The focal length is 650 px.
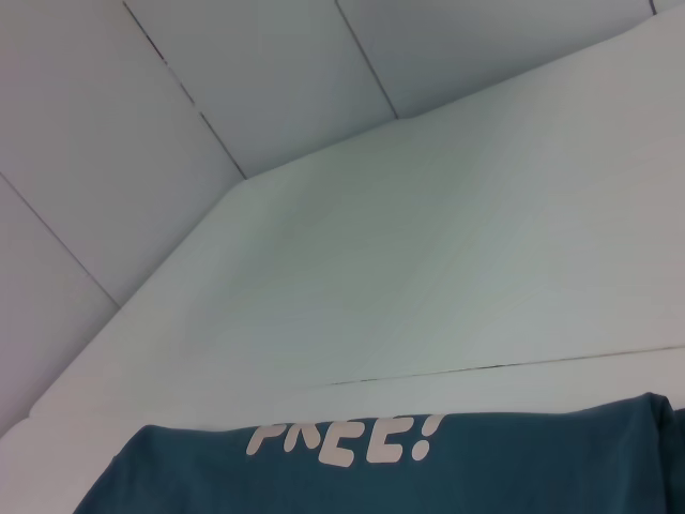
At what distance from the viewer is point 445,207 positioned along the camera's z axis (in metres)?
0.69

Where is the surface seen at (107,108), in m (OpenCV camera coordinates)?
(-0.396, -0.249, 1.073)

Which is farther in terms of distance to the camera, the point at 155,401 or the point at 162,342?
the point at 162,342

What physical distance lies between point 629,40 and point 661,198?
0.37m

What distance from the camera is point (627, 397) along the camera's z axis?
14.75 inches

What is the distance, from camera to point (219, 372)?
2.197ft

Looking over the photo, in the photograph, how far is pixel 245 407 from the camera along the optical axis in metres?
0.59

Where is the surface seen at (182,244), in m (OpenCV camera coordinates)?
(-0.292, -0.027, 1.141)

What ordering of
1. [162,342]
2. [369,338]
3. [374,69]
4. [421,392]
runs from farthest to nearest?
[374,69], [162,342], [369,338], [421,392]

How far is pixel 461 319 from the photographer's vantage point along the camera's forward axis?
1.695 feet

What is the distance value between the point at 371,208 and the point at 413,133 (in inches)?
7.70

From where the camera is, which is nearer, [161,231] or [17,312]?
[17,312]

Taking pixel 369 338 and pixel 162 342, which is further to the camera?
pixel 162 342

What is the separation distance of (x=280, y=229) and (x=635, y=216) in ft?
1.72

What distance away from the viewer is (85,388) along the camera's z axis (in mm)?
846

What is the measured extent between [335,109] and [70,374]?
57.1 cm

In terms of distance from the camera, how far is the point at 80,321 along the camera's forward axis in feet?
3.29

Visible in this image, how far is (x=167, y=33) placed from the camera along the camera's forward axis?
111.3cm

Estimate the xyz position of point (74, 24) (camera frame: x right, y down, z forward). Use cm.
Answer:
(-43.4, -37.4, 103.8)

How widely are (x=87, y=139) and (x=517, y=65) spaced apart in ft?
2.19

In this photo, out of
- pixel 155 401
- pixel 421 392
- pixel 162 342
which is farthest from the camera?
pixel 162 342

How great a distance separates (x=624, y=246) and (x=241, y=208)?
75.3cm

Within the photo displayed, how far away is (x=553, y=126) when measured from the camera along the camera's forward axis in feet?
2.34
